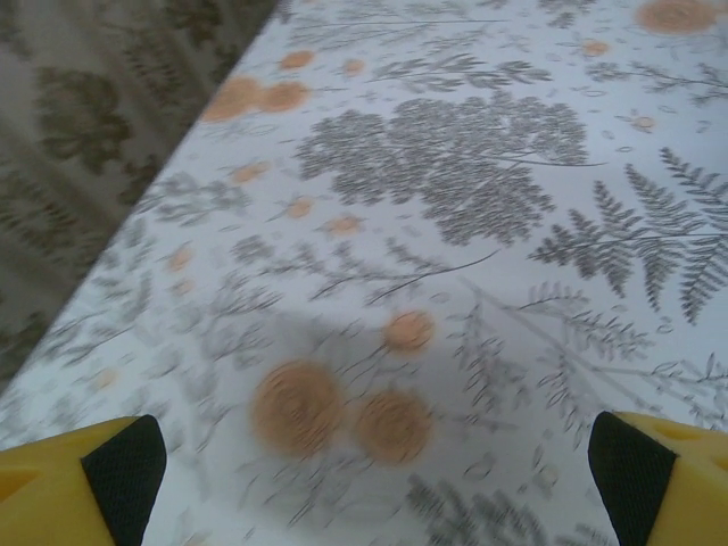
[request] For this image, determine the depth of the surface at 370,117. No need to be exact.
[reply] 26 centimetres
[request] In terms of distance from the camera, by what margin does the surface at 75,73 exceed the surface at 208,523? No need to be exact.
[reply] 11 centimetres
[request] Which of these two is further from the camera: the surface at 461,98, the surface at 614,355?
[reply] the surface at 461,98
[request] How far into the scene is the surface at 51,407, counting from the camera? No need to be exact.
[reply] 20 centimetres
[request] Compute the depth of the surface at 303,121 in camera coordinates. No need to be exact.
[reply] 27 centimetres
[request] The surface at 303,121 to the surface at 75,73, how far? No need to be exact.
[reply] 15 centimetres
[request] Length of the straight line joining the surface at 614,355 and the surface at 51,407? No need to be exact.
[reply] 24 centimetres
